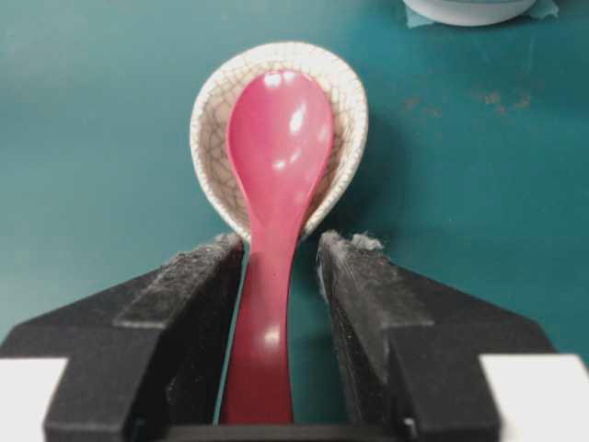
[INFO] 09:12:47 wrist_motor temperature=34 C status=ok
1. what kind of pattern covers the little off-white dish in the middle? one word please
crackle
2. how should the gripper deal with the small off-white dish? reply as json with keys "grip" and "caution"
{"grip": "gentle hold on the rim", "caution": "it may be breakable, and the item resting on it could slide off"}
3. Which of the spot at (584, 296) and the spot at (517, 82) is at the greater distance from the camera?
spot at (517, 82)
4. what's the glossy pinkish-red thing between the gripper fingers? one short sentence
it's a spoon.
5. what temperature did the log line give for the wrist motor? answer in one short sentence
the wrist motor was at 34 C.
